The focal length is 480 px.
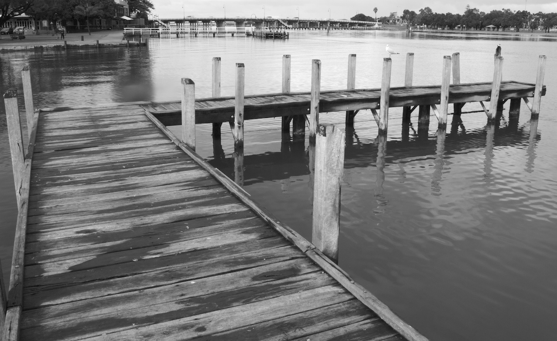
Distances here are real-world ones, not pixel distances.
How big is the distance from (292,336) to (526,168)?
1079 cm

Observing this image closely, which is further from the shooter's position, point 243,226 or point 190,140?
point 190,140

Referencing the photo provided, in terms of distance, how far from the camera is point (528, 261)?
23.9ft

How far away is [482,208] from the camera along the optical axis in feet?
30.6

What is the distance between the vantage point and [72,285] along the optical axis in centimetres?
409

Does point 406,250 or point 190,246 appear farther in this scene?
point 406,250

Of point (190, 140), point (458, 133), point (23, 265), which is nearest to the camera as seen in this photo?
point (23, 265)

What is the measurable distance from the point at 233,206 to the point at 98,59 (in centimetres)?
4131

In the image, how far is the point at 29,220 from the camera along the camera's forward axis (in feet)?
17.6

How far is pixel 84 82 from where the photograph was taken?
2823 centimetres

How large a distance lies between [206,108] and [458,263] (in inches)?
296

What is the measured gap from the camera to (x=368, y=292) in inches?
156

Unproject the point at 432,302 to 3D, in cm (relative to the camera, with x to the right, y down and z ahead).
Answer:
(200, 171, 625)

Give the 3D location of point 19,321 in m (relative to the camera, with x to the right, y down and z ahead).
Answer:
(-1.89, 1.10, 3.50)

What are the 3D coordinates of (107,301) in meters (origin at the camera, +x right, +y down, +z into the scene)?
(-1.37, 1.05, 3.86)

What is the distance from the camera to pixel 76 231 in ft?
16.8

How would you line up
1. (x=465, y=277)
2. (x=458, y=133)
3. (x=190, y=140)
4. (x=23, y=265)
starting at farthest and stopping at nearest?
1. (x=458, y=133)
2. (x=190, y=140)
3. (x=465, y=277)
4. (x=23, y=265)

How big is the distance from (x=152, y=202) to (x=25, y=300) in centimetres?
234

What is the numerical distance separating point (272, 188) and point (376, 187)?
2.34 meters

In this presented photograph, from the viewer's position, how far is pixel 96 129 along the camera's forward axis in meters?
10.0

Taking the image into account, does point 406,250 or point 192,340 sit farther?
point 406,250

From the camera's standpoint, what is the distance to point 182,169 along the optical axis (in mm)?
7383

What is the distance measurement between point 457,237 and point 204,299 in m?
5.52
